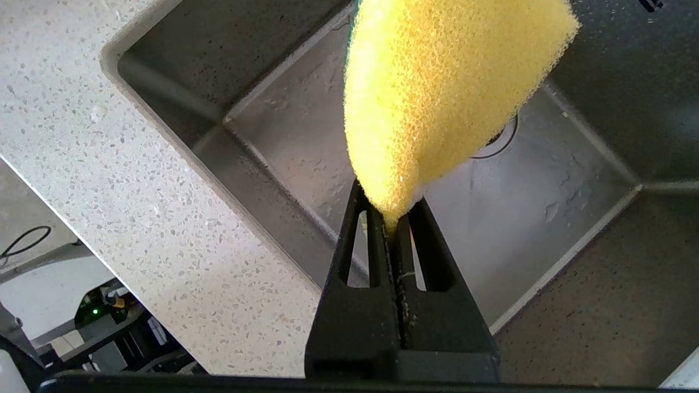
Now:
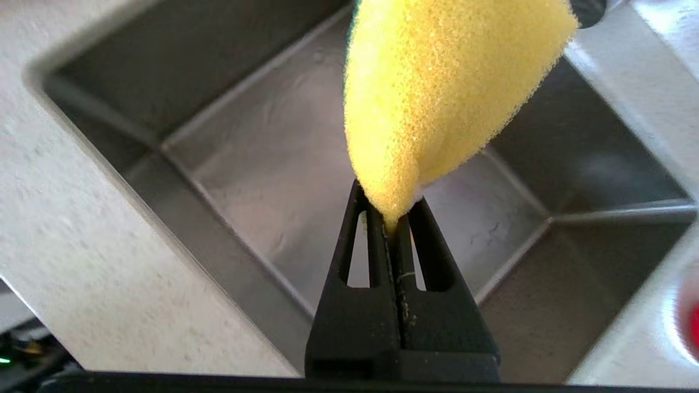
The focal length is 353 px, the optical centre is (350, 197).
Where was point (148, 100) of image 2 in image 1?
[212, 74]
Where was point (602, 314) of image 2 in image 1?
out of view
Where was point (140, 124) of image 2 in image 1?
[203, 99]
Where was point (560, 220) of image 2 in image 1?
[651, 188]
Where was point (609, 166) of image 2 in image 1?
out of view
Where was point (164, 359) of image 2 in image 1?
[258, 343]
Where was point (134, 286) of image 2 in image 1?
[224, 273]
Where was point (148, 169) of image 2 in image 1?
[213, 143]
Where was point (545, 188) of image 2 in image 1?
[637, 152]
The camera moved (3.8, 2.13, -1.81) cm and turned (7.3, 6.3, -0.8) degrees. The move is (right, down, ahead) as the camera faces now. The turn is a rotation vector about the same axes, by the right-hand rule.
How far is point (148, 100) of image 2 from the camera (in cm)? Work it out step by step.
Match in image 1: (212, 74)
Lens distortion: small
Corrected for the turn = (212, 74) rotated by (-7.3, -6.3, 0.8) degrees = (173, 116)
Shift in x = 173 − 148 = 25 px
Pixels from centre = 173 − 350 = -177 px
Depth = (focal length × move right − pixels from centre × move ahead) / shift = (353 × 3.8 − (-177) × (-1.81)) / 25 = (1341.4 − 320.37) / 25 = 1021.03 / 25 = 40.8 cm
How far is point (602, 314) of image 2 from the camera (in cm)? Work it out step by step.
Match in image 1: out of view, so can't triangulate
Estimated depth ≈ 34.7 cm
